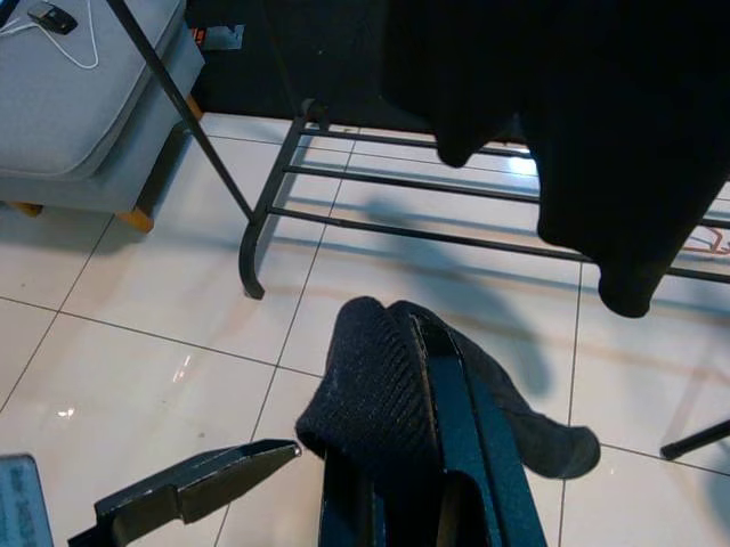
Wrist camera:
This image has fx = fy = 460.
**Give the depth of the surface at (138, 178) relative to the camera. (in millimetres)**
974 millimetres

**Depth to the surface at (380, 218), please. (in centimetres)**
103.8 centimetres

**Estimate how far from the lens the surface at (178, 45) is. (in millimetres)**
1019 millimetres

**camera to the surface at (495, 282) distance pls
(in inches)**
36.8 inches

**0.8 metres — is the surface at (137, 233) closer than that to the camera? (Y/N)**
N

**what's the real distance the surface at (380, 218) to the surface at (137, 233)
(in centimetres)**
60.1 centimetres

